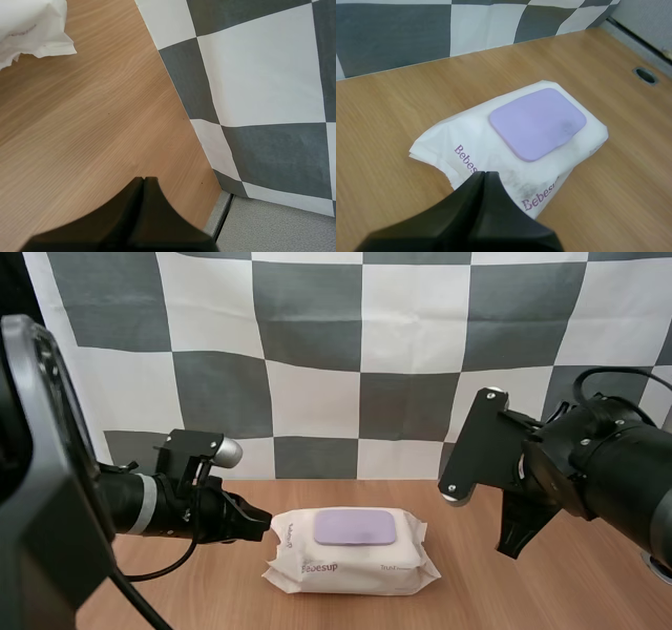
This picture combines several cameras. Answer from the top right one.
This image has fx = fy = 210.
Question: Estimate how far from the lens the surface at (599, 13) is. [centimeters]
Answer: about 57.3 cm

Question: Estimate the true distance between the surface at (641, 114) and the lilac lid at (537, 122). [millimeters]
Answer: about 336 mm

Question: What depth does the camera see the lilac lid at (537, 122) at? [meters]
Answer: about 0.212 m

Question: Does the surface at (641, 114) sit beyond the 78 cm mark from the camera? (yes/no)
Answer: no

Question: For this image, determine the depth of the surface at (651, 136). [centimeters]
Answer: about 39.4 cm

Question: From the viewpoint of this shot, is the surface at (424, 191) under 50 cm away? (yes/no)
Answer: yes

